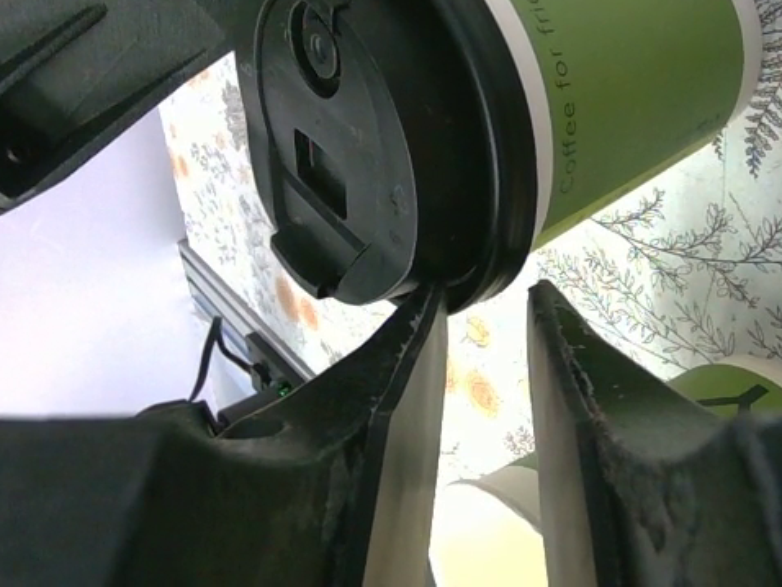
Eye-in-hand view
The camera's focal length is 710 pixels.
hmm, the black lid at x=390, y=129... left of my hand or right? Left.
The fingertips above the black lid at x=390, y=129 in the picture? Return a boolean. False.
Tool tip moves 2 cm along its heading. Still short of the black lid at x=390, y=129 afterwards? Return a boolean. False
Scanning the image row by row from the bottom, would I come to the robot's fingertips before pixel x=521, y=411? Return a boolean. False.
